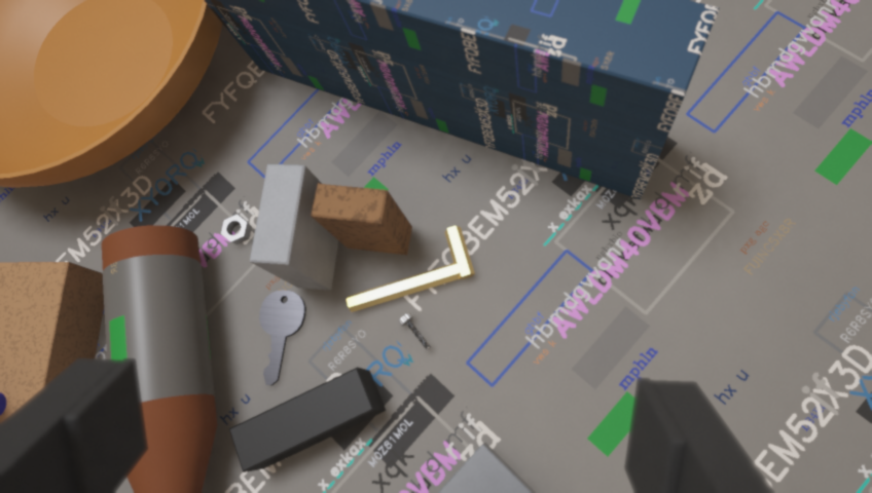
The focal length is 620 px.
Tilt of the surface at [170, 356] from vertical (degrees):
48°
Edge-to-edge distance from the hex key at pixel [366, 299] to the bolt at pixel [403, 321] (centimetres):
0.9 cm
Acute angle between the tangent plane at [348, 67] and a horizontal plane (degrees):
90°
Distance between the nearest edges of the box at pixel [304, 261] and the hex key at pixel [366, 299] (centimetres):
1.1 cm
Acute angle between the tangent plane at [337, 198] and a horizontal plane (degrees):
0°
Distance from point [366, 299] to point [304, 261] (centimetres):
4.0 cm
